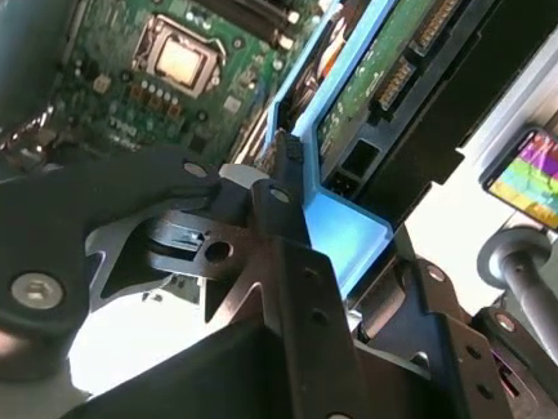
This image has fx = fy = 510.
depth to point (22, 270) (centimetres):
6.9
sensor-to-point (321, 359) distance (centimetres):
7.3
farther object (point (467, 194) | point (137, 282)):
point (467, 194)
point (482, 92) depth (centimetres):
11.1
